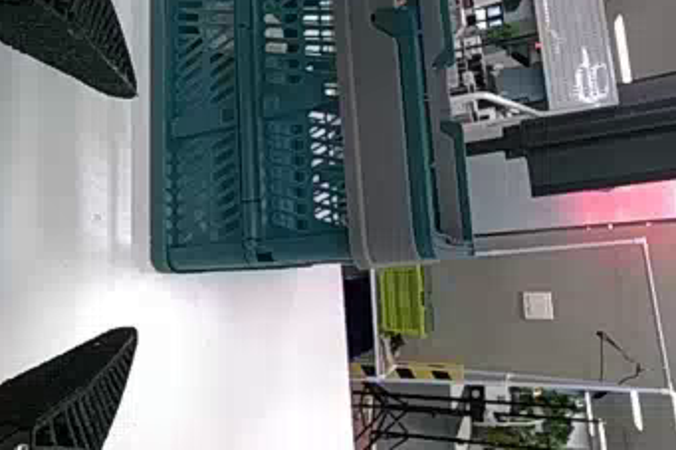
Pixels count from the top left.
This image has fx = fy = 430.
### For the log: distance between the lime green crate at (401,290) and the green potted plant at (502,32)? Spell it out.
Seven hundred forty-five centimetres

